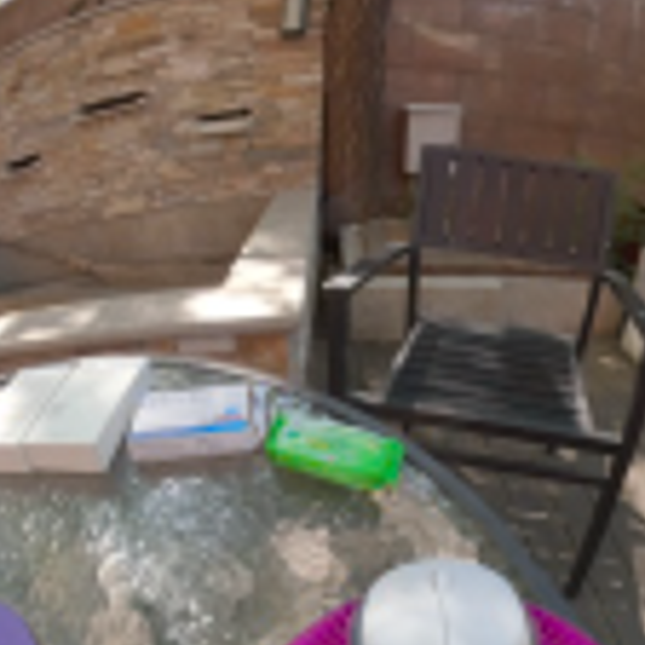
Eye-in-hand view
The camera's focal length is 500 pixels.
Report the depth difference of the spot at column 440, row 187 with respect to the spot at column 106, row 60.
About -54.2 inches.

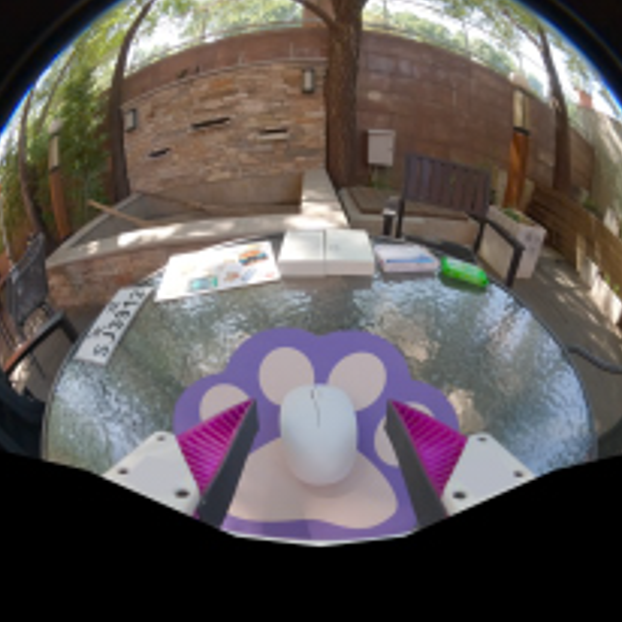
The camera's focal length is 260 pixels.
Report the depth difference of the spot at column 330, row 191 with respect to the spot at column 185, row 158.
About -27.0 inches.

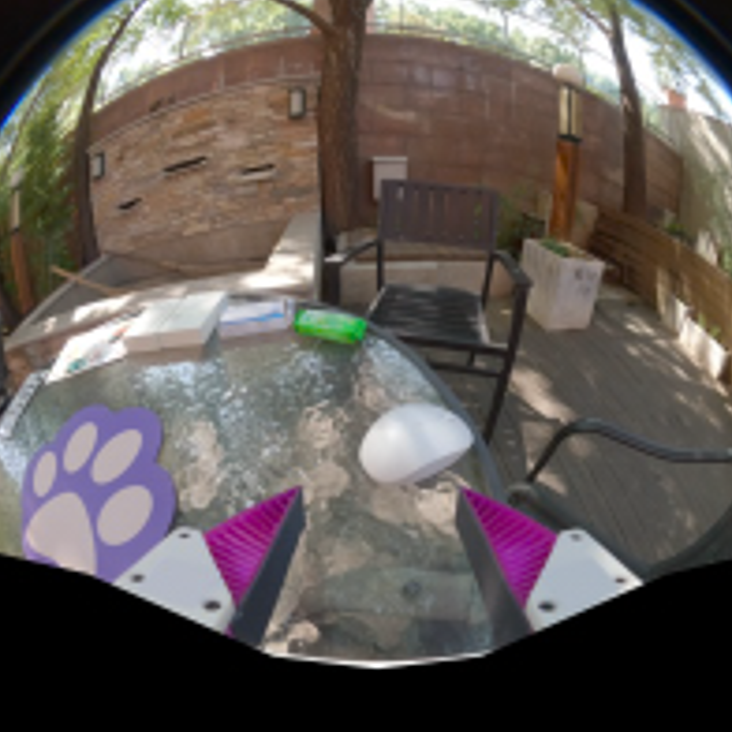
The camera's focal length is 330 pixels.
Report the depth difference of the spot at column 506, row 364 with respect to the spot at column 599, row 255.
About -85.2 inches.

